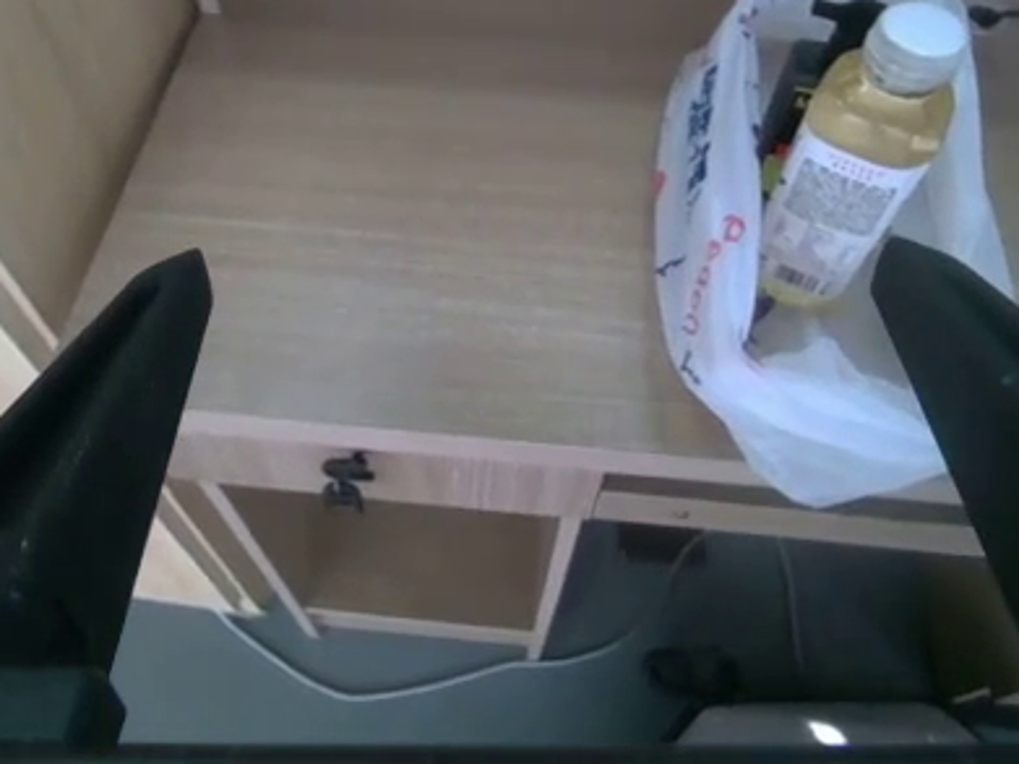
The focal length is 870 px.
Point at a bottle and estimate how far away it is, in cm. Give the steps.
Location: (884, 102)
Endpoints: (803, 121), (916, 186)
Size in pixels = √((916 - 803)² + (186 - 121)²) = 130 px
Actual size ≈ 6.0 cm
Depth = focal length × actual size / size in pixels = 870 × 6.0 / 130 = 40.2 cm
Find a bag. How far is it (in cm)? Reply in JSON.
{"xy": [798, 382], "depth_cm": 37.5}
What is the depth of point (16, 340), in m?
0.52
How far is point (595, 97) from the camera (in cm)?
59.9
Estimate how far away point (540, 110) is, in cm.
59.2
